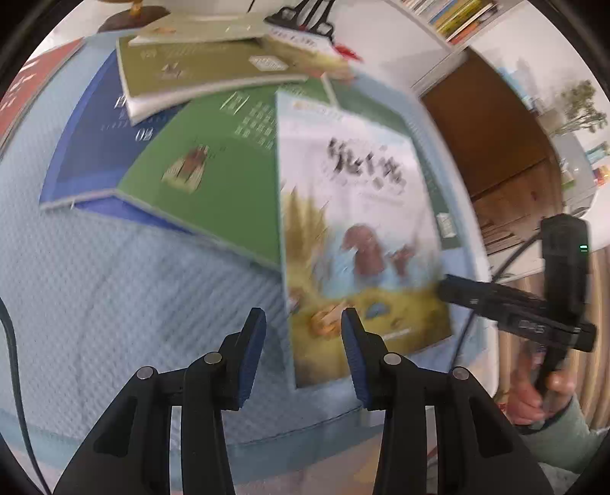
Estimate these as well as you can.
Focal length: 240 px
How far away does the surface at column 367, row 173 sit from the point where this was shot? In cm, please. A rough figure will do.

19cm

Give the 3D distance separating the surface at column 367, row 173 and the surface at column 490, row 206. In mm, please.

483mm

